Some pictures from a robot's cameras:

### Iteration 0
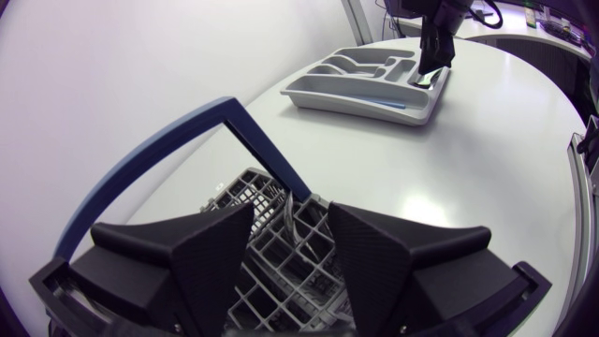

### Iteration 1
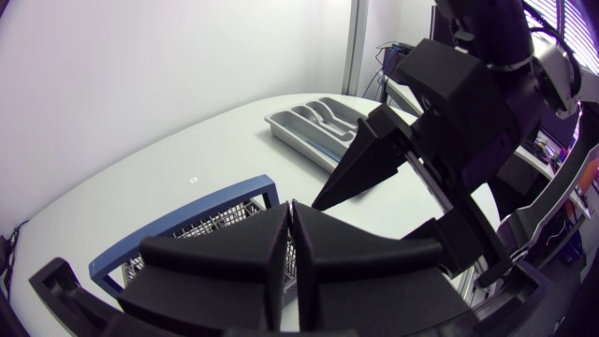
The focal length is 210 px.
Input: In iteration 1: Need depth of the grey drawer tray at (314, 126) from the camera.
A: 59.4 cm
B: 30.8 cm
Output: A
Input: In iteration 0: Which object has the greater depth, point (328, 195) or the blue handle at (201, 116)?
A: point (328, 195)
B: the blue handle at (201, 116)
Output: A
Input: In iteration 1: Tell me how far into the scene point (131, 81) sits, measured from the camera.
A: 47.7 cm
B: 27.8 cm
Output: A
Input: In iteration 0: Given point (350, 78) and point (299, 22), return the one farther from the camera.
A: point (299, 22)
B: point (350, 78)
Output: A
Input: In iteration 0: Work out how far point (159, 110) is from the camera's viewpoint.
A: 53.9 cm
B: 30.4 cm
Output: A
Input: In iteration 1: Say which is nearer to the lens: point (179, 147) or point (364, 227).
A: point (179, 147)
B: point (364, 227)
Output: B
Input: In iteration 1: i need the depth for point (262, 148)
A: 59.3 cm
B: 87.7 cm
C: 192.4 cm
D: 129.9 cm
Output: A
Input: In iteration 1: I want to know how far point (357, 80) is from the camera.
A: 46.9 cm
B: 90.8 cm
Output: B
